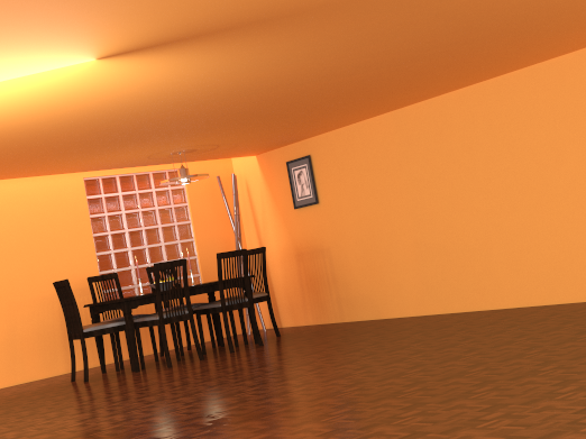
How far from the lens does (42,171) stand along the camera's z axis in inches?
321

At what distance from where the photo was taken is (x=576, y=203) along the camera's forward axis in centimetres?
693

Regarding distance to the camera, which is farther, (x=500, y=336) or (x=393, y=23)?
(x=500, y=336)

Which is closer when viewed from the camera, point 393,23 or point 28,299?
point 393,23

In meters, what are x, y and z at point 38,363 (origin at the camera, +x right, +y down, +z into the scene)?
(-2.21, 1.25, 8.66)

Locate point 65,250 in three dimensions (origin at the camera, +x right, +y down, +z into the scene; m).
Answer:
(-2.04, 0.28, 8.95)

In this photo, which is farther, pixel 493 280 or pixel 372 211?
pixel 372 211

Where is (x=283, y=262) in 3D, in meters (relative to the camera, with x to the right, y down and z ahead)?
(-0.09, 0.41, 9.69)

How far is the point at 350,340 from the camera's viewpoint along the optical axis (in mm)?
7173

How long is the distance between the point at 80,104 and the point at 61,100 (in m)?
0.23

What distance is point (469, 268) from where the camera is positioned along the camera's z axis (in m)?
7.79

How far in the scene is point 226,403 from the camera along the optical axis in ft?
16.4

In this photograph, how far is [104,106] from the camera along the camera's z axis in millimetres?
5759

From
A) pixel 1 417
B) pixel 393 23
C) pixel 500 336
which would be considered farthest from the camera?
pixel 1 417

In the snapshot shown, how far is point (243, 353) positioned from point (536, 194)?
8.27ft

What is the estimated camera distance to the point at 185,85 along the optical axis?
18.3 feet

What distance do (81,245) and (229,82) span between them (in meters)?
3.82

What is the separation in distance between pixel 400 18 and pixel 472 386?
5.95 feet

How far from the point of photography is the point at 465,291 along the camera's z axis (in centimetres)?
785

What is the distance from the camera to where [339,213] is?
894cm

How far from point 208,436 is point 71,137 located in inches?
125

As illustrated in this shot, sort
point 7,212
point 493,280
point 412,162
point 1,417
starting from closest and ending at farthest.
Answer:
point 1,417 < point 493,280 < point 412,162 < point 7,212

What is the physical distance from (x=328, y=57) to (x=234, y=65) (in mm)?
566
